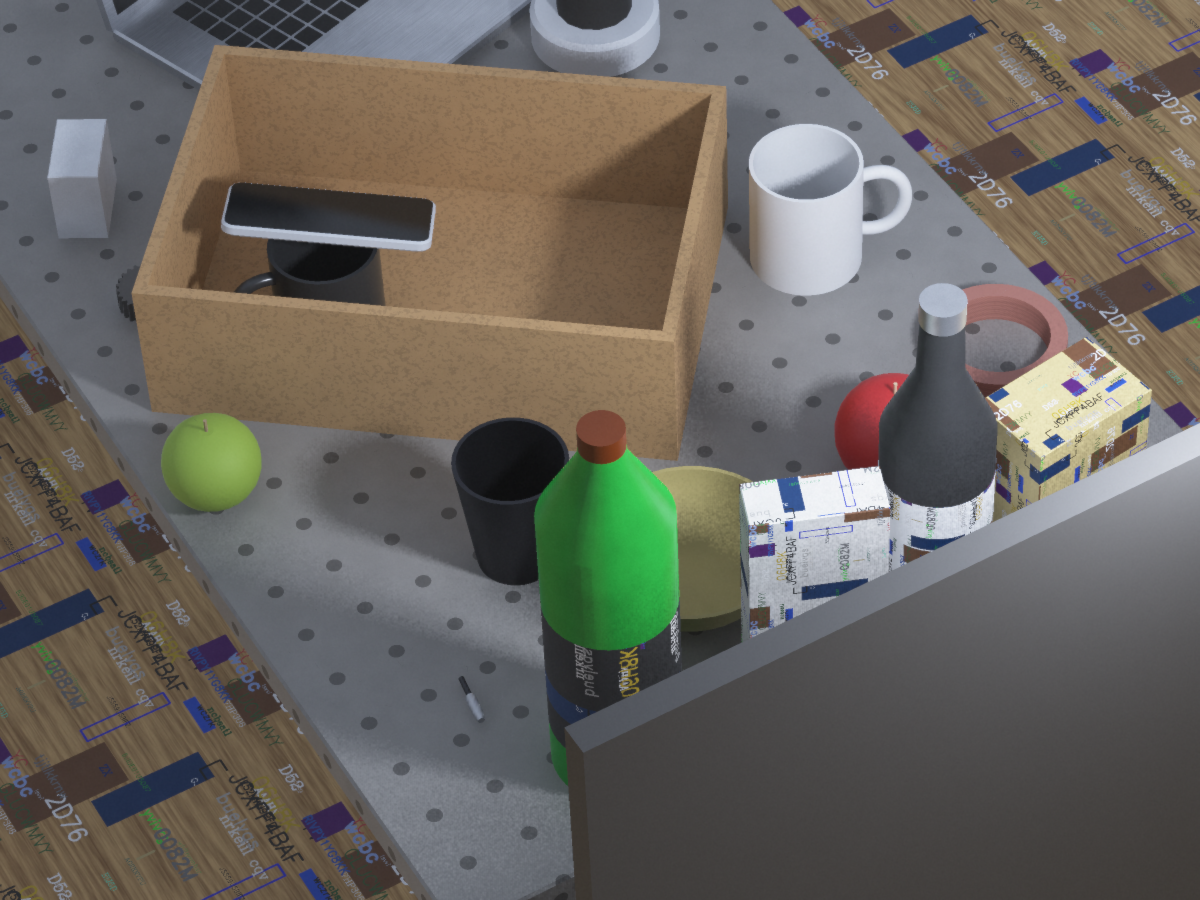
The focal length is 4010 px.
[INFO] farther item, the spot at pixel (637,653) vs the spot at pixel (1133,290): spot at pixel (1133,290)
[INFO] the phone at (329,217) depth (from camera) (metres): 2.85
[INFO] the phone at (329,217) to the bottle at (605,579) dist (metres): 0.51
